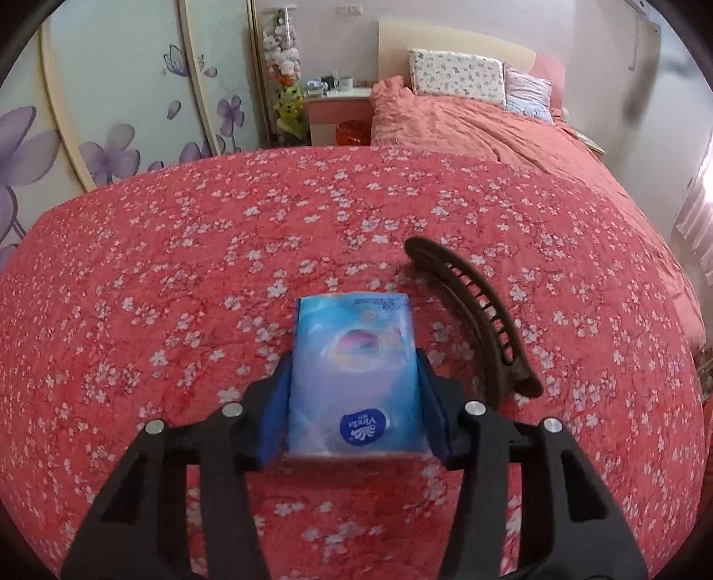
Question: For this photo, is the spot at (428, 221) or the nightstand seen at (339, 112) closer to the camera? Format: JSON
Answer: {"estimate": "spot at (428, 221)"}

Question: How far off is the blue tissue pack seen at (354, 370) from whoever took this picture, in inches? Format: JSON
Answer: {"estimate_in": 4.2}

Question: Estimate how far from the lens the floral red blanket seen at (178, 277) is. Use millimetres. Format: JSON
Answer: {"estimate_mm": 166}

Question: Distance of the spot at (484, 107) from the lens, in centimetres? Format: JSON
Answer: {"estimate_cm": 125.4}

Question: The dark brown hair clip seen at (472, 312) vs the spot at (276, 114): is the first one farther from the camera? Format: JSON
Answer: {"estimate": false}

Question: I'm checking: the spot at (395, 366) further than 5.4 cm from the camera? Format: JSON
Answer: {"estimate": true}

